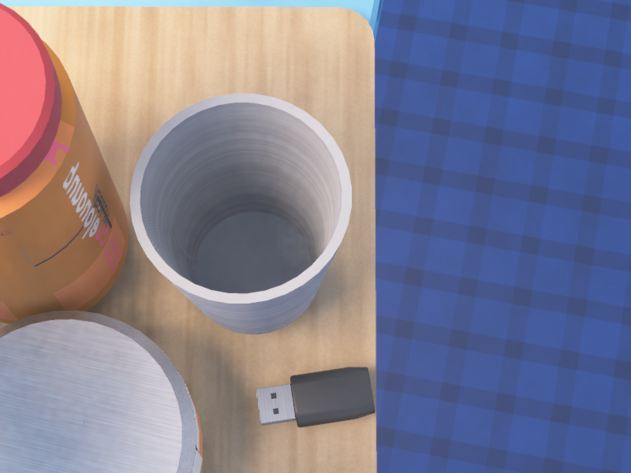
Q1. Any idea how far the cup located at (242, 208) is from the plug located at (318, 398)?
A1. 7 cm

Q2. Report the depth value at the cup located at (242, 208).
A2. 51 cm

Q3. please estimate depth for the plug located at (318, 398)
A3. 49 cm

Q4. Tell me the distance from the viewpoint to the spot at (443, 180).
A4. 122 cm

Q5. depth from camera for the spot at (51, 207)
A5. 41 cm

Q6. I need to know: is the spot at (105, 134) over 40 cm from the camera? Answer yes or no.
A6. yes

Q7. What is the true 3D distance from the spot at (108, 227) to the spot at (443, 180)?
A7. 77 cm

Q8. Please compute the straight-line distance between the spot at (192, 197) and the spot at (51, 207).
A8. 8 cm

